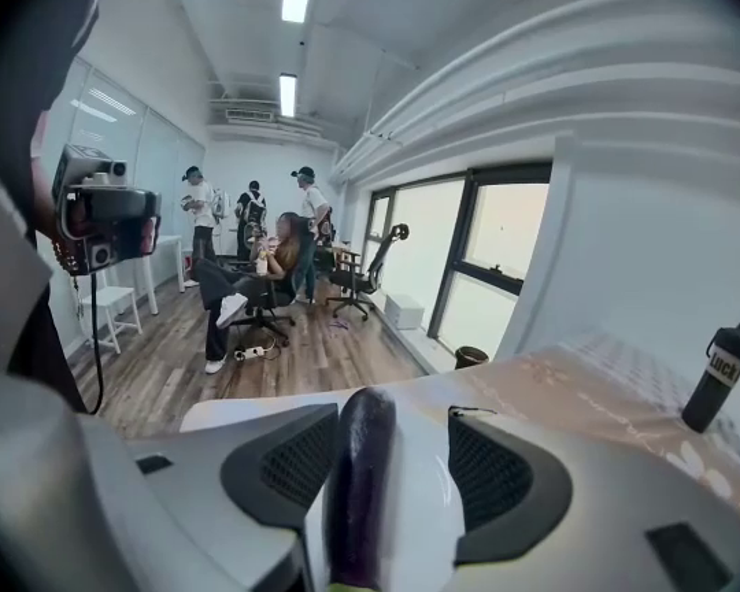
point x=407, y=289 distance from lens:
2.739 metres
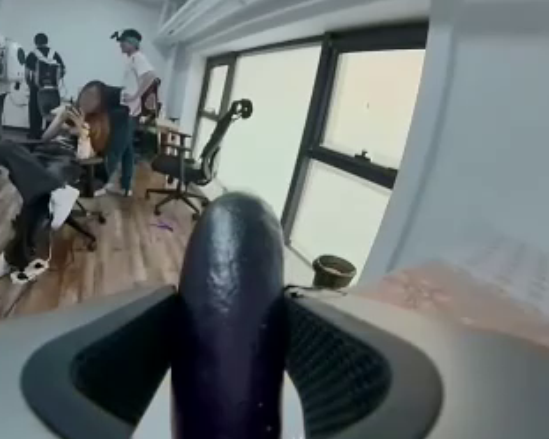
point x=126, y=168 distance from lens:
2.399 metres
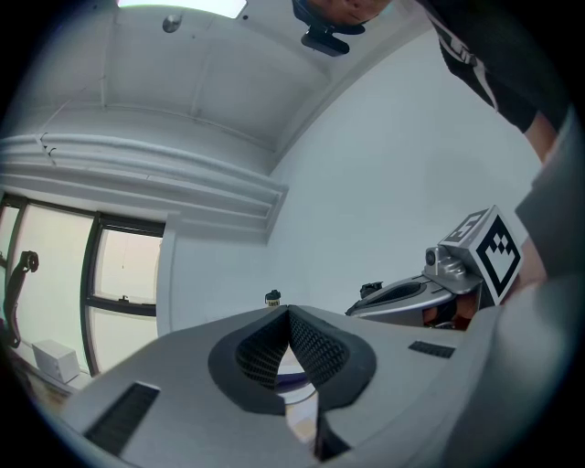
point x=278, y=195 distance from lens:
1.438 metres
